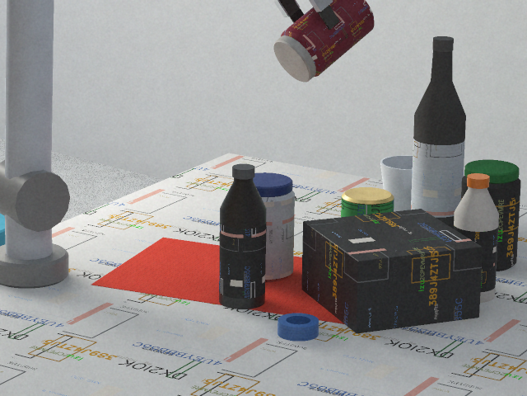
**Question:** Could you estimate how far the jar at (322, 43) is from the camera (metres)? Round it.
**Answer:** 2.9 m

**Question:** what depth is the box at (391, 270) at
I need it in metres. Round it.
**Answer:** 2.5 m

**Question:** Can you tell if the spot at (0, 230) is more than 2 m away from the camera?
**Answer:** yes

**Question:** Could you tell me how far apart the bottle at (242, 242) and the jar at (322, 43) really are (metres)? Round it.
**Answer:** 0.4 m

